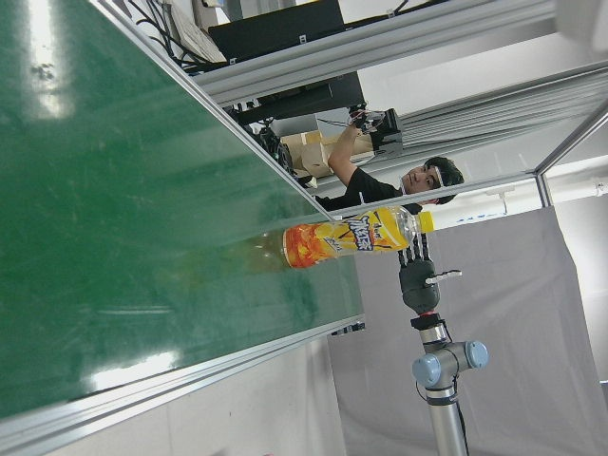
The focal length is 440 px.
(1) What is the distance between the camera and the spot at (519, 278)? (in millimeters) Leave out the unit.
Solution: 1602
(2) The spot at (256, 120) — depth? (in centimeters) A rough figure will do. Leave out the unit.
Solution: 129
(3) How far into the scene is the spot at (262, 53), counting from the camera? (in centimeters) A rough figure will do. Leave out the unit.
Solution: 66
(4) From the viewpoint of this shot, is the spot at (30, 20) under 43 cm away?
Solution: Yes.
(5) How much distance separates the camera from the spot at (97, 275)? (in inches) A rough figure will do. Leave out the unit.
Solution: 10
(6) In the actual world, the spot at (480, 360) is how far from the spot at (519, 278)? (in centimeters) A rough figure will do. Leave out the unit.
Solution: 53
